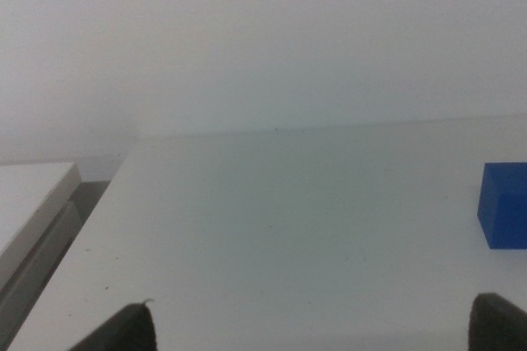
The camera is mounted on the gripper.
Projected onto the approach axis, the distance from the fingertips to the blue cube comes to 0.255 m.
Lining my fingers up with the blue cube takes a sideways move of 0.167 m to the right.
